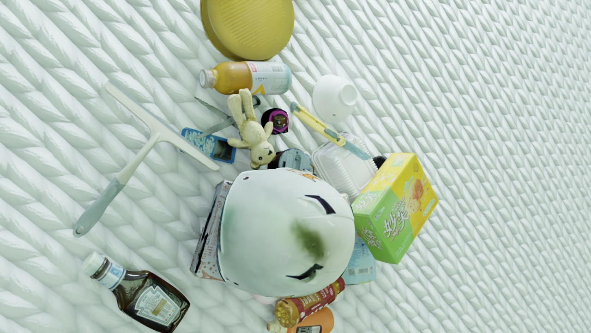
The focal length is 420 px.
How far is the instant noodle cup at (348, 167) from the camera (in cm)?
98.9
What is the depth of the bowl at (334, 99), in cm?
98.7
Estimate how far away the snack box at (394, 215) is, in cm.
96.5
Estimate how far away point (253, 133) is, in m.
0.792
